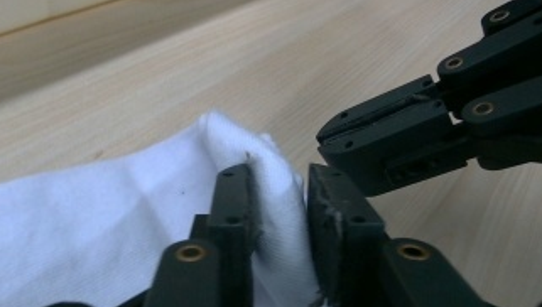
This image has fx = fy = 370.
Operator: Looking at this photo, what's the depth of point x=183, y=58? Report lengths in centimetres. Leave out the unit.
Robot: 17.5
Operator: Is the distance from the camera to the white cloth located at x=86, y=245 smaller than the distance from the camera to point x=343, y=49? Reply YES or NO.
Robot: YES.
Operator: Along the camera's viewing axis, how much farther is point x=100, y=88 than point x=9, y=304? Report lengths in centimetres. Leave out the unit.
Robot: 6.0
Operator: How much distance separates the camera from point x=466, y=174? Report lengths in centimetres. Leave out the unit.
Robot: 21.0
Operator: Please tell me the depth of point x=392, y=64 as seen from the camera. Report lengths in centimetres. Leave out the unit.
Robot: 23.8
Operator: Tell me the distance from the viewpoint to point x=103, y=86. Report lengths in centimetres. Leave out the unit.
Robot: 15.0
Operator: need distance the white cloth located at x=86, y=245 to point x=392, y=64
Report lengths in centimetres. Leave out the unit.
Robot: 20.4
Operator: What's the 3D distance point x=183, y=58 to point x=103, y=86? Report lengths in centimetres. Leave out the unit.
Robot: 4.1
